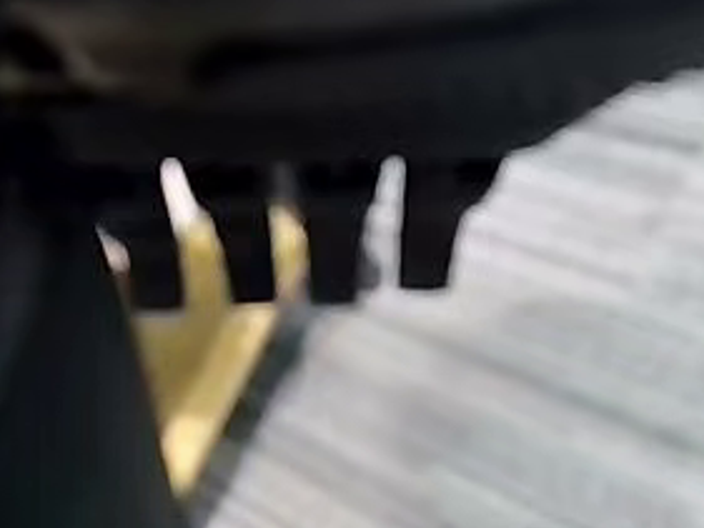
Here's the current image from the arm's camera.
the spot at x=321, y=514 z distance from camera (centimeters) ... 59.6
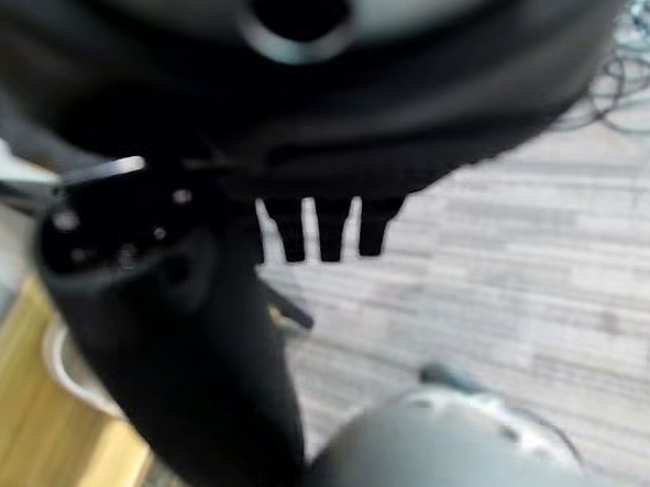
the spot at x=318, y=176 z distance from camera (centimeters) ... 6.3
